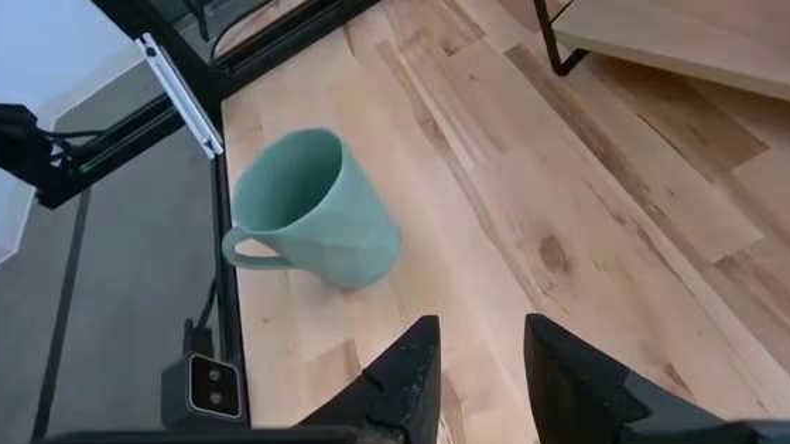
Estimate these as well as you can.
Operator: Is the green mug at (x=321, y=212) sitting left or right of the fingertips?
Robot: Left.
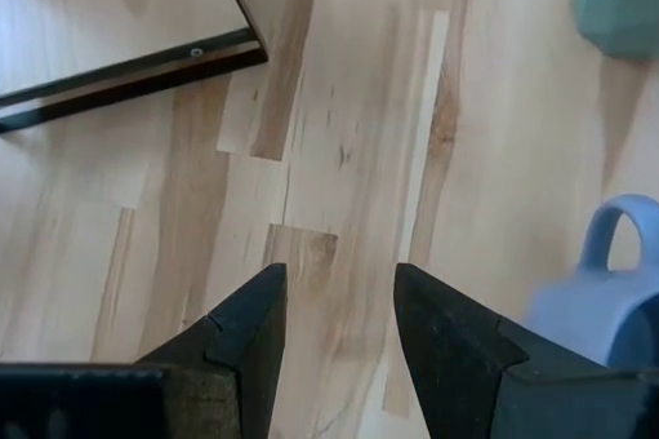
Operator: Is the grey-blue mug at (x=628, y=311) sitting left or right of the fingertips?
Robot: Right.
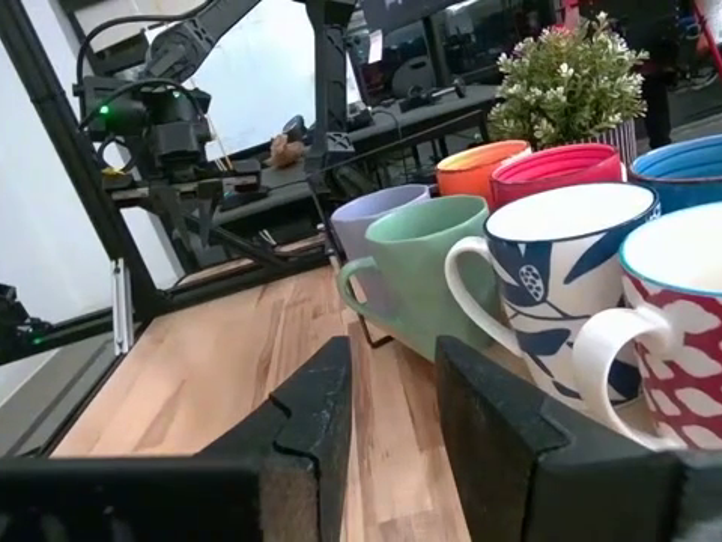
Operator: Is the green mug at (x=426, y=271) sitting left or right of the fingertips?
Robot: Right.
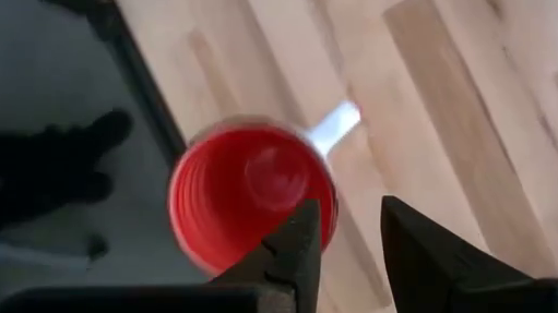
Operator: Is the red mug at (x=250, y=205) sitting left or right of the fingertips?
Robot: Left.
